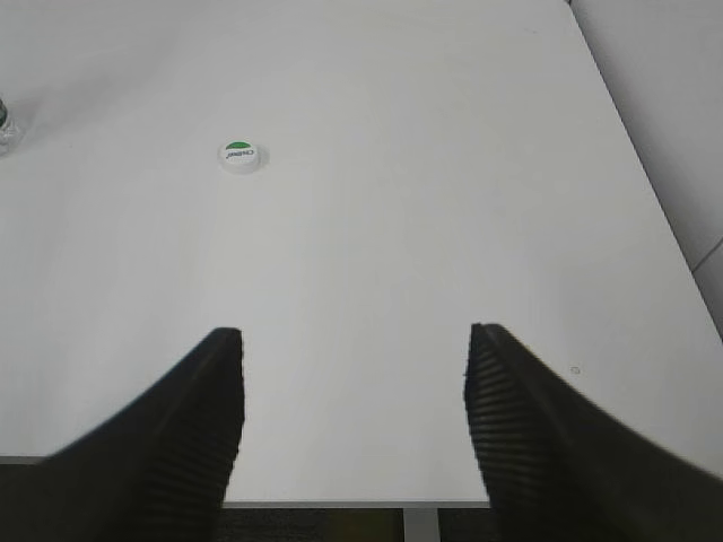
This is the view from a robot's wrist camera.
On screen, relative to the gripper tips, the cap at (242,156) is higher.
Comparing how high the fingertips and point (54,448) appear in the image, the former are higher.
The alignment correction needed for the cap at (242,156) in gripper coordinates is 9.7cm to the left and 5.6cm down.
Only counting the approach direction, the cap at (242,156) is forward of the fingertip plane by 38.9cm.
